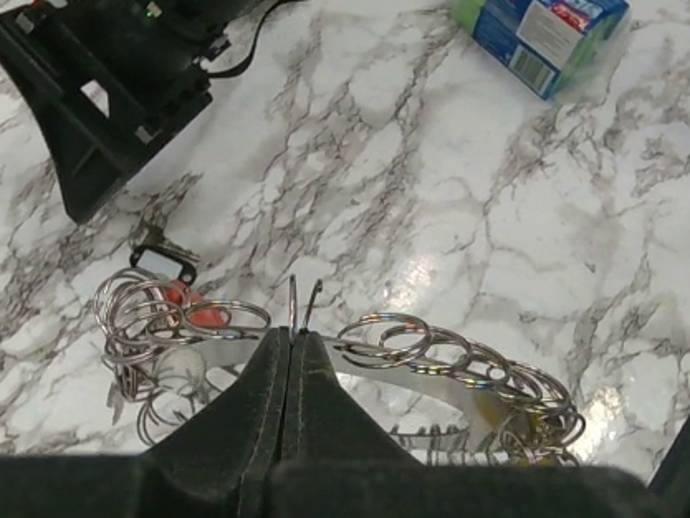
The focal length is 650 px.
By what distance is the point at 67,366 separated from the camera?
1.355ft

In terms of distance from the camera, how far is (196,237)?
466mm

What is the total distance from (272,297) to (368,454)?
0.377 metres

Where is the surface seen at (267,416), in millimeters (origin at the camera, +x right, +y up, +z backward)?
(-11, -23, -93)

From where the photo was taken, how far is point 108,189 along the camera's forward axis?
36.8 cm

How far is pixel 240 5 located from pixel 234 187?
0.192 m

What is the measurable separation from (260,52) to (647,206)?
341 mm

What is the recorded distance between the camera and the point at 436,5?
1.961ft

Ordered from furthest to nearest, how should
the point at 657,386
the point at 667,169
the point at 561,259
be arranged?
1. the point at 667,169
2. the point at 561,259
3. the point at 657,386

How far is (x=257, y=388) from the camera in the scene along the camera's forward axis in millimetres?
105

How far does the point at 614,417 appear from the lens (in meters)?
0.438

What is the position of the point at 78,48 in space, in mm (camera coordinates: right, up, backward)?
(-136, 107, -325)

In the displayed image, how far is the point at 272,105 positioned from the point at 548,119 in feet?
0.759

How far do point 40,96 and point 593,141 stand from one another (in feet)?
1.385

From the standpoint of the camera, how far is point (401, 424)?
42.1 cm

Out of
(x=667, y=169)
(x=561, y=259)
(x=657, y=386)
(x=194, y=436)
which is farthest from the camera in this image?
(x=667, y=169)

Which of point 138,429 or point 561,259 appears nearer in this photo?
point 138,429

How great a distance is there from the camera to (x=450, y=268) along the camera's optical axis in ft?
1.560

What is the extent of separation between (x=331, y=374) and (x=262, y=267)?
1.157ft

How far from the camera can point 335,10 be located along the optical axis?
58.3cm

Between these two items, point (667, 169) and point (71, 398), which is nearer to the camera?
point (71, 398)

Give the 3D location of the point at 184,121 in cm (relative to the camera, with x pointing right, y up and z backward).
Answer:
(-9.4, 8.0, -37.6)

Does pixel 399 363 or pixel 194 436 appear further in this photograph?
pixel 399 363
